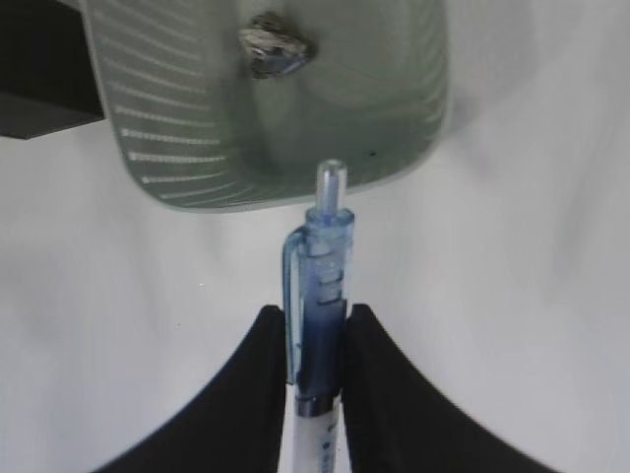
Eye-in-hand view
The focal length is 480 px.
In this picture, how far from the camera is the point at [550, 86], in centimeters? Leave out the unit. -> 26
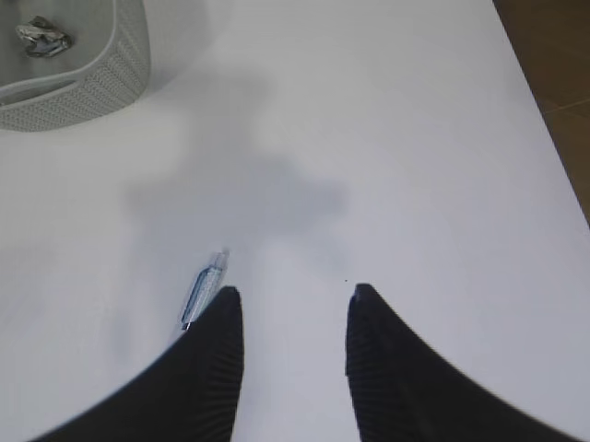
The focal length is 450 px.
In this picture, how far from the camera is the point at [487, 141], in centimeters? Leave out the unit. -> 37
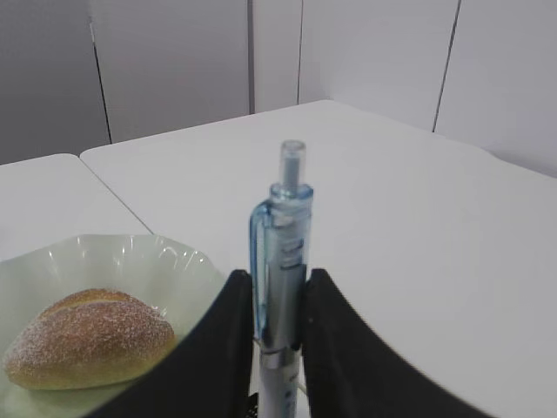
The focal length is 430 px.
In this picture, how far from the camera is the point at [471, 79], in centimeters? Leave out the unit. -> 77
